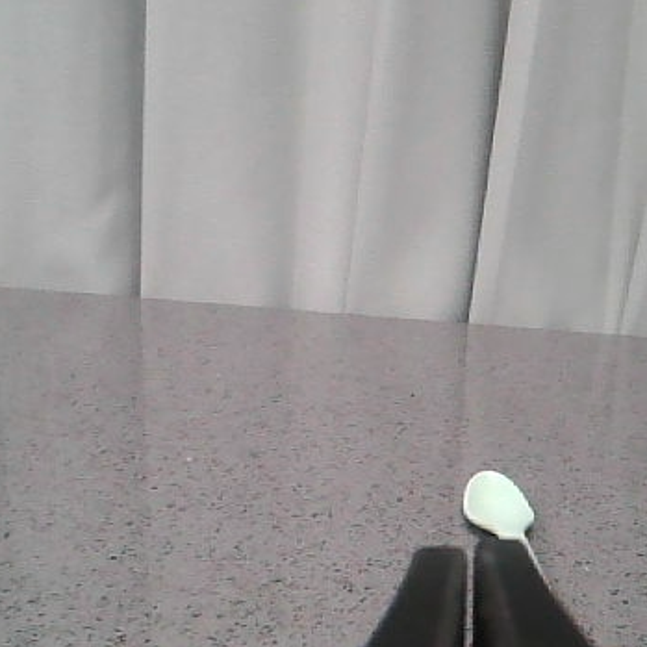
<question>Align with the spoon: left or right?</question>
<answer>Right.</answer>
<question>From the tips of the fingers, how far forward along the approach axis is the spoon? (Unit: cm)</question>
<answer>26.9 centimetres.</answer>
